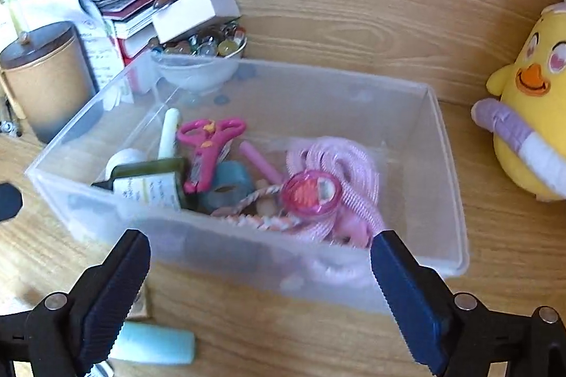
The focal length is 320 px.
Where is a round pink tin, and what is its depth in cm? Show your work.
Pixel: (309, 192)
Opposite edges: (283, 208), (339, 181)
Apparent span = √((339 - 283)² + (208 - 181)²) = 62 px
Real span ≈ 3.7 cm
Distance from the camera = focal length · real span / apparent span = 320 · 3.7 / 62 = 19.1 cm
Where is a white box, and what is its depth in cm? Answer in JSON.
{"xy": [194, 11], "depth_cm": 30.0}
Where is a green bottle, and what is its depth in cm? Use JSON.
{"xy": [147, 179], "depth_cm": 19.4}
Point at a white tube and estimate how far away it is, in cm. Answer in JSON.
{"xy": [168, 132], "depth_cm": 29.1}
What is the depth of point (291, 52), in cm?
37.4
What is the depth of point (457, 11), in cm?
27.0
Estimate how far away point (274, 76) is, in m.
0.262
